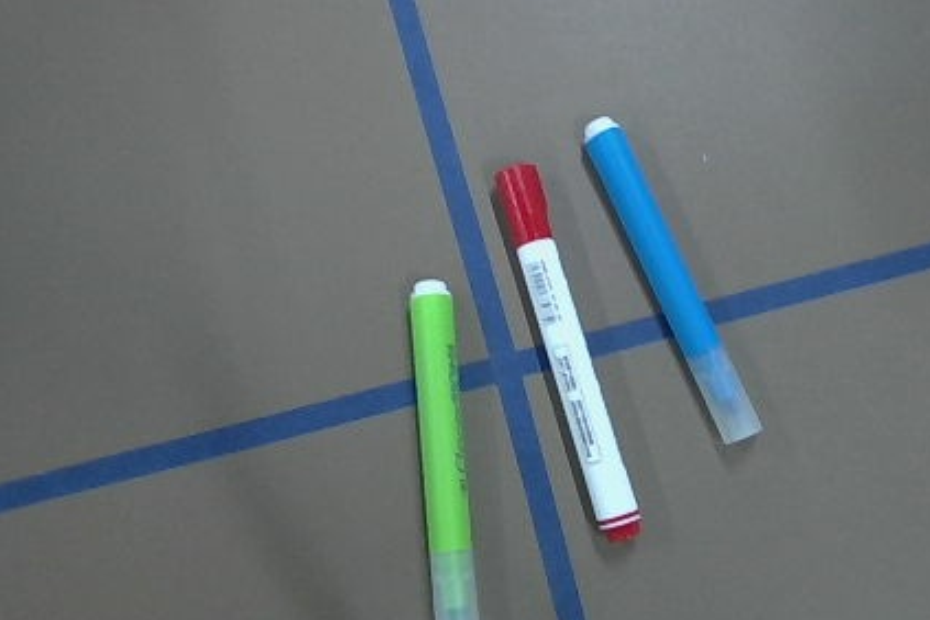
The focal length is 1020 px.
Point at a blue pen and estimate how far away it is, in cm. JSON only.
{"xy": [667, 271], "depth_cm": 39.0}
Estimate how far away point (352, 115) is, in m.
0.406
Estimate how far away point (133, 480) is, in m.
0.375
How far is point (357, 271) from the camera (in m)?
0.394
